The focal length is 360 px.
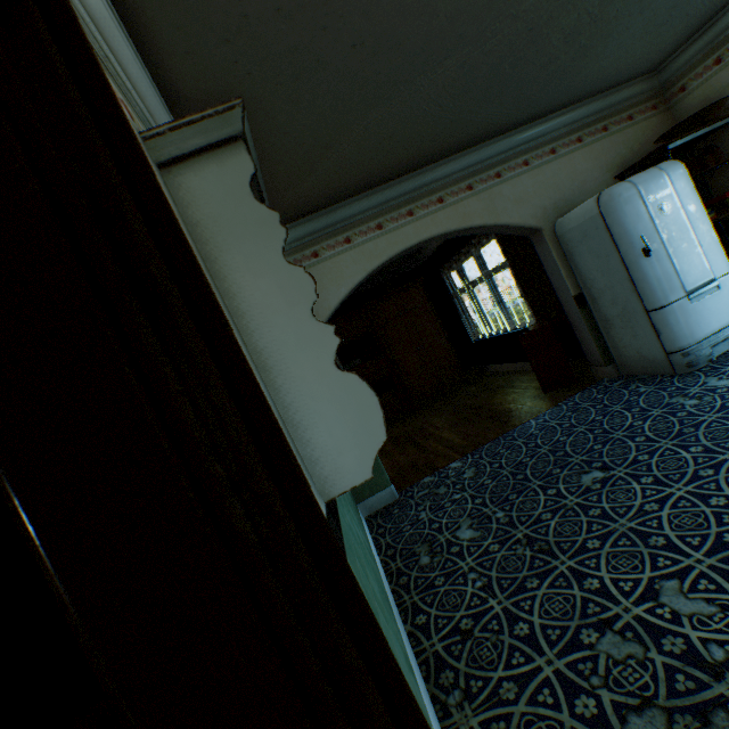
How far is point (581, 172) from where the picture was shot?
4539mm

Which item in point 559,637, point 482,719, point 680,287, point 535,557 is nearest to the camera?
point 482,719

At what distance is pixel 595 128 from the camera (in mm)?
4594

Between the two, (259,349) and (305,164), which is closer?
(259,349)

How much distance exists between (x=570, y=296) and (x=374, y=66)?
349 centimetres

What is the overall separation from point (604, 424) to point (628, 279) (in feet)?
5.11

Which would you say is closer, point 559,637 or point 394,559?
point 559,637

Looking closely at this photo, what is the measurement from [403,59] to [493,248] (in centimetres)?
7192

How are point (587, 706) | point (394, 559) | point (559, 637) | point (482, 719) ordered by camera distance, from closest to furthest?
point (587, 706) → point (482, 719) → point (559, 637) → point (394, 559)

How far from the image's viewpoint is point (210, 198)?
1.47 m

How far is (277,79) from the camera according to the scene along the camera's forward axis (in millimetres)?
2047

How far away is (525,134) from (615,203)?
1.48 meters

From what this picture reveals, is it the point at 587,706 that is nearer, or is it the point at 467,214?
the point at 587,706

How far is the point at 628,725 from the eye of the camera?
1301mm

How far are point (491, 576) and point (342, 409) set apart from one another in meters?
1.64

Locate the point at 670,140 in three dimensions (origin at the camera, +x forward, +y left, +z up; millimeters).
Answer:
(4340, -3641, 2665)

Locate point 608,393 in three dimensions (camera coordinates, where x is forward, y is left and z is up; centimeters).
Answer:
(411, -275, -33)

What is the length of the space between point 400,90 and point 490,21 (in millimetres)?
674

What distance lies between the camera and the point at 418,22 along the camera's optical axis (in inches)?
83.7

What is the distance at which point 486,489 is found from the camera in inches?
132

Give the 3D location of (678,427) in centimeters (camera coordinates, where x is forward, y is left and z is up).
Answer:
(287, -247, -50)

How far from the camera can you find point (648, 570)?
183 cm

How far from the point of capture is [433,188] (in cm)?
425
